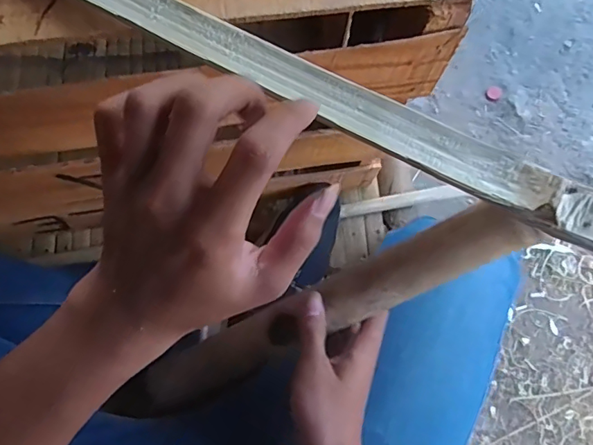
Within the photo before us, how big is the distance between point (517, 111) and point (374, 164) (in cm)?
99.6

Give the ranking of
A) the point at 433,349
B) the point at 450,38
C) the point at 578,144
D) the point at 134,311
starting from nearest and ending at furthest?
the point at 134,311, the point at 450,38, the point at 433,349, the point at 578,144

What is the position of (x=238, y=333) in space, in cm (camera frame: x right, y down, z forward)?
(-5.4, 10.1, 45.5)

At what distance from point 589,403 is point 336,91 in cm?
127.8

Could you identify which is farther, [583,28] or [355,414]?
[583,28]

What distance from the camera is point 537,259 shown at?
4.165ft

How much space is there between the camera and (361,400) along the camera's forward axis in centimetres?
39.1

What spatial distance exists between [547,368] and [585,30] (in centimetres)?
98.8

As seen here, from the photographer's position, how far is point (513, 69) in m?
1.417

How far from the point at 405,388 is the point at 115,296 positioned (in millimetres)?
313

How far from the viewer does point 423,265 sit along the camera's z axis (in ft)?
1.221

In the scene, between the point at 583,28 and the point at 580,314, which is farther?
the point at 583,28

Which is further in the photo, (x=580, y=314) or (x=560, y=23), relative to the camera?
(x=560, y=23)

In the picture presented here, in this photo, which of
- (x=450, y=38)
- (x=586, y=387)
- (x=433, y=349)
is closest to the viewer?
(x=450, y=38)

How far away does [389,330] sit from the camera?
0.469 m

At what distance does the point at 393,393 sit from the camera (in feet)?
1.500

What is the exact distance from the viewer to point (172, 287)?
22.3 centimetres

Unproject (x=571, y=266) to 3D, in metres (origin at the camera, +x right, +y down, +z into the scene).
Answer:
(0.711, 0.110, 1.288)

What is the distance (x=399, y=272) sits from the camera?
1.244 feet

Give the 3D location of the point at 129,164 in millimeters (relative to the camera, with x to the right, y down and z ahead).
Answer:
(-72, -25, 206)

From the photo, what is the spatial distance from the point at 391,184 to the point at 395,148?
1.326 ft

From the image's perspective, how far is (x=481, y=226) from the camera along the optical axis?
1.141ft

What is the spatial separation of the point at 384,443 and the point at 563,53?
140.4 centimetres
